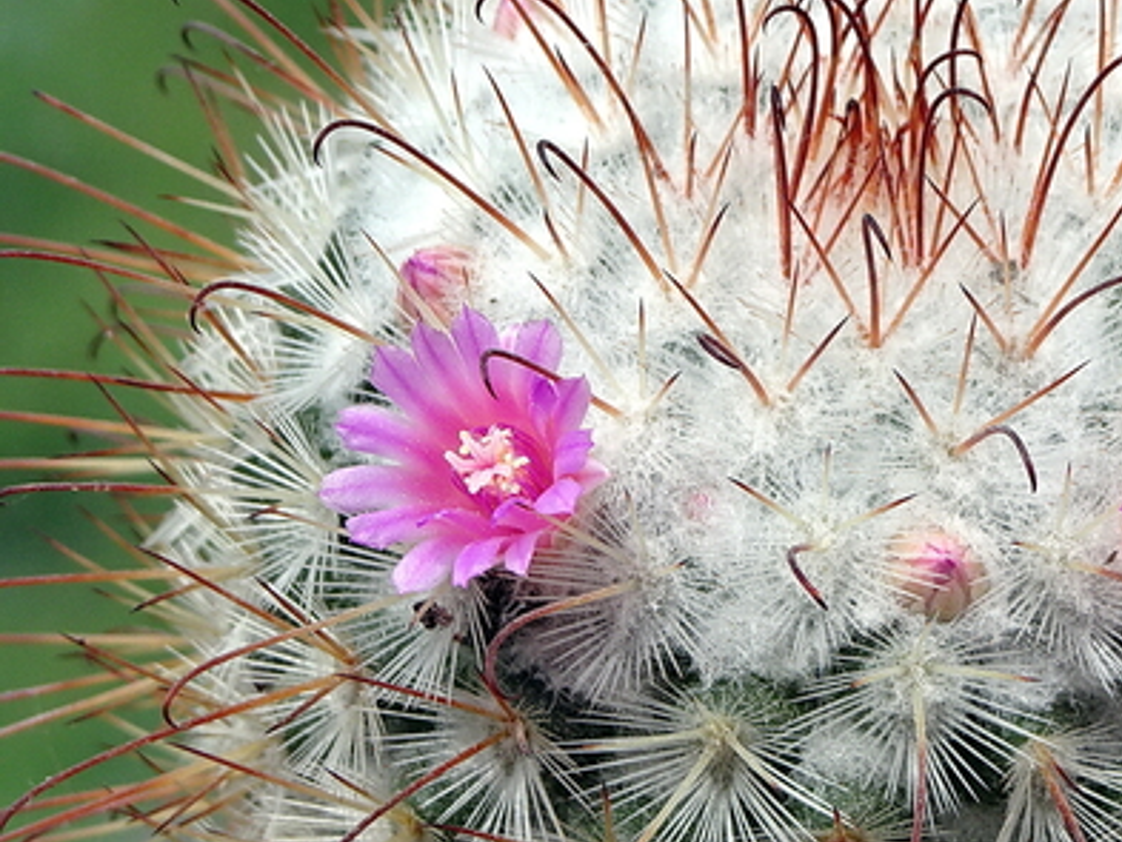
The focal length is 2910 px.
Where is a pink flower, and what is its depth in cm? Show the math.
Pixel: (466, 452)
Endpoints: (395, 586), (552, 323)
Size in pixels = sqrt((552 - 395)^2 + (586 - 323)^2) = 306 px
Actual size ≈ 1.6 cm
Depth = focal length * actual size / size in pixels = 2910 * 1.6 / 306 = 15.2 cm
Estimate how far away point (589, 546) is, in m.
0.153
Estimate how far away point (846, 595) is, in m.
0.152
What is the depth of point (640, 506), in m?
0.154
